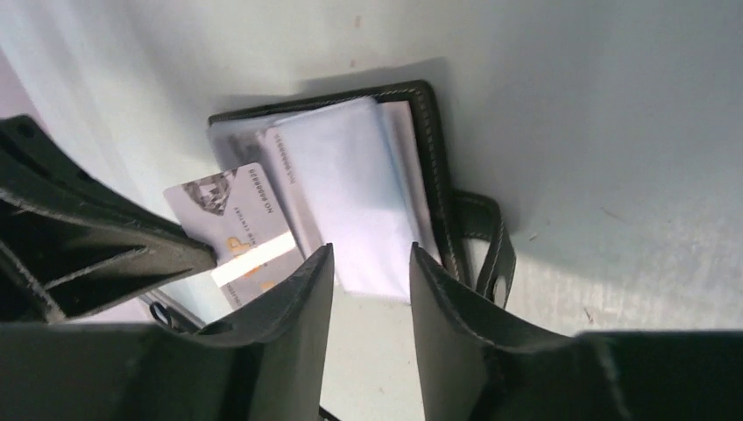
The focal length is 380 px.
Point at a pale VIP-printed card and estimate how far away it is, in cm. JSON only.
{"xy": [225, 208], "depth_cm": 19.9}
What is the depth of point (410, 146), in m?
0.132
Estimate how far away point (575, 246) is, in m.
0.122
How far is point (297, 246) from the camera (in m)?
0.211
